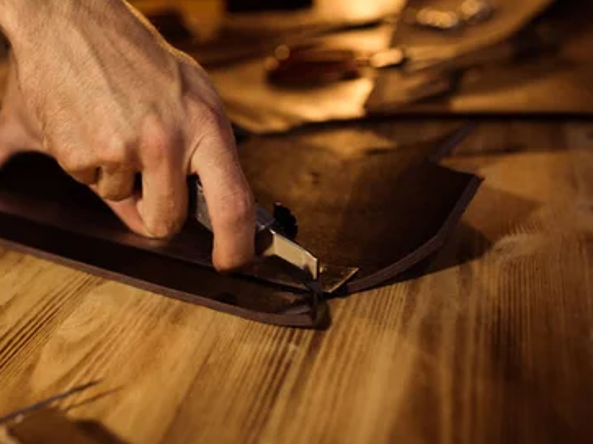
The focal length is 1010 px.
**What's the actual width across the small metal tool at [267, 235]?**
1.1 inches

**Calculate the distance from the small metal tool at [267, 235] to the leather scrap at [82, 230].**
4.5 inches

